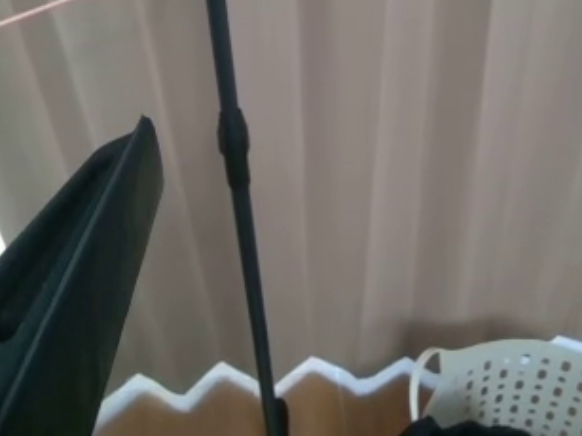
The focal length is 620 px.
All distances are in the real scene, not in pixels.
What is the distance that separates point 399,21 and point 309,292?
0.617 m

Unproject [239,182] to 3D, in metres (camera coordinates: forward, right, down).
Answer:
(0.706, -0.055, -0.041)

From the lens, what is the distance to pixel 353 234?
1.120 metres

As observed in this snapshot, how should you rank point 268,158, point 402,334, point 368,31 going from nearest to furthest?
point 368,31
point 268,158
point 402,334

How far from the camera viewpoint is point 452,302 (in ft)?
4.088

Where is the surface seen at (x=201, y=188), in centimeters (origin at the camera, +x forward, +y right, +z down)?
(106.7, -14.7, -5.2)

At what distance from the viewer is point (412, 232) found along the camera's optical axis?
1.147m

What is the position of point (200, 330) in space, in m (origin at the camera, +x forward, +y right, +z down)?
(1.312, -0.181, 0.229)

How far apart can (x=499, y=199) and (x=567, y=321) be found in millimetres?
466

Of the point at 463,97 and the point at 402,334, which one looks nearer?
the point at 463,97

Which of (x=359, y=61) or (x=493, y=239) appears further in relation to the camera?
(x=493, y=239)

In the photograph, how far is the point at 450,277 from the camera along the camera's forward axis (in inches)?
47.29

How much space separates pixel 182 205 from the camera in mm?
1108

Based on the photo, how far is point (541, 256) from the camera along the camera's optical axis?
1.202m

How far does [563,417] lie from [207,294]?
2.356 feet

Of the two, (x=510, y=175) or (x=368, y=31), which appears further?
(x=510, y=175)

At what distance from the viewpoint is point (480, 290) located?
1.236 meters

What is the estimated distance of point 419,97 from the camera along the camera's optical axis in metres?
0.945

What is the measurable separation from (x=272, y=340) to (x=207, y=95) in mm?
580

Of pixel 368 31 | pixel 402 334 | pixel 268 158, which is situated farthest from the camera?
pixel 402 334

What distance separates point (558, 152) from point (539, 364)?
38.2 cm

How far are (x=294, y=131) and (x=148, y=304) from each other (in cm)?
44.4

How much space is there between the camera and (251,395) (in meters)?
1.412
